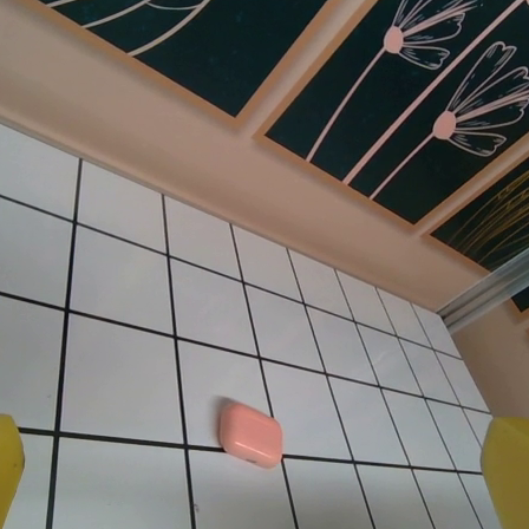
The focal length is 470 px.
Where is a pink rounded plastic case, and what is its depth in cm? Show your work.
Location: (250, 432)
Edges: (219, 422), (281, 446)
Size in pixels = sqrt((281 - 219)**2 + (446 - 422)**2) = 66 px
Actual size ~ 5.8 cm
Distance = focal length * actual size / size in pixels = 470 * 5.8 / 66 = 41.3 cm
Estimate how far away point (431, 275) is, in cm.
83.7
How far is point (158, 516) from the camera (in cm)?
31.3
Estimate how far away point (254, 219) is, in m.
0.64
